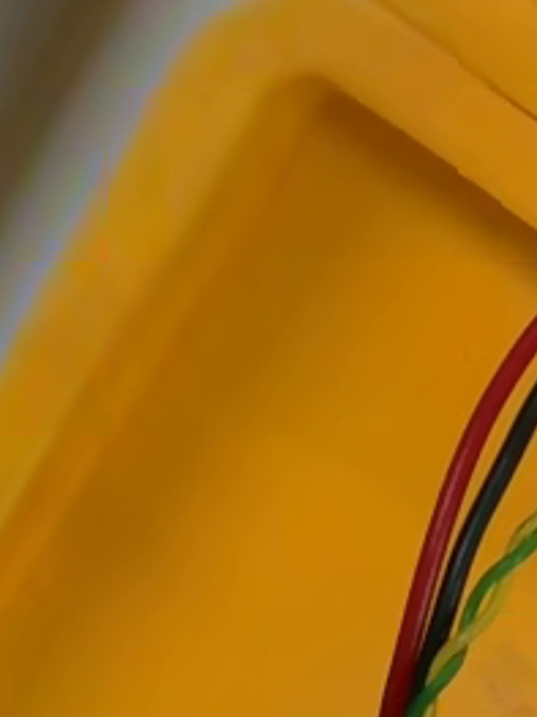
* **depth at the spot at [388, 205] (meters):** 0.259
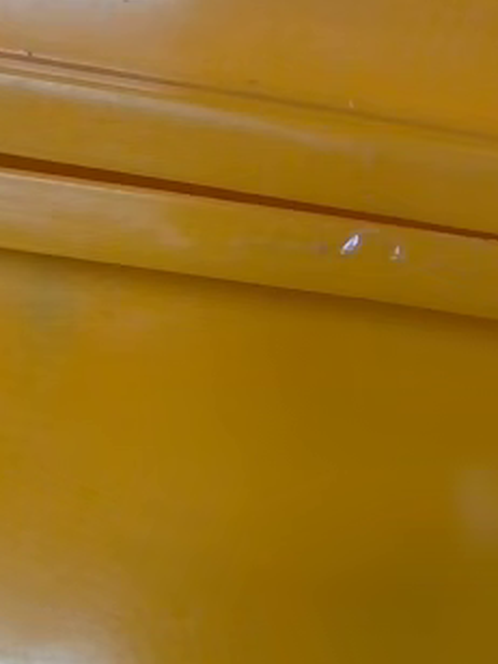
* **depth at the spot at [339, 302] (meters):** 0.239
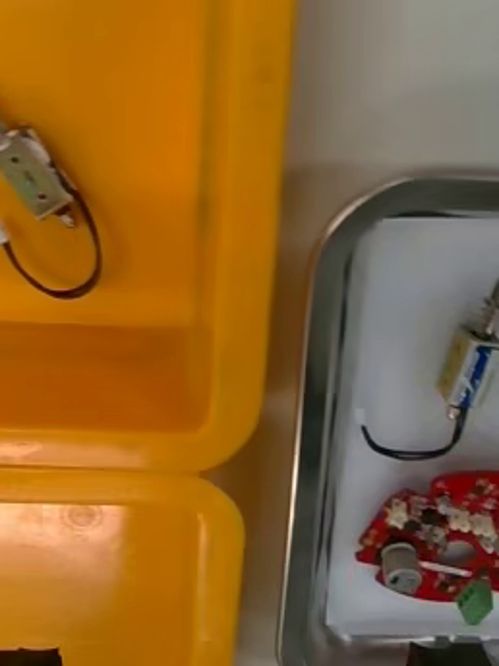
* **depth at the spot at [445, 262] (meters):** 0.292
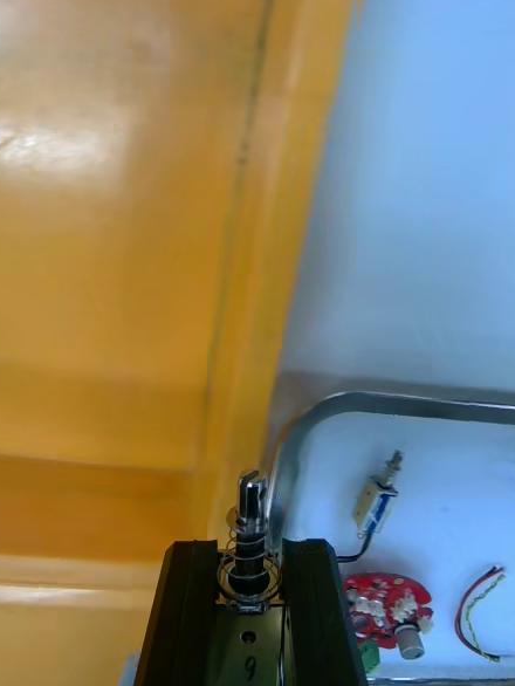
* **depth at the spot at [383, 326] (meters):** 0.252
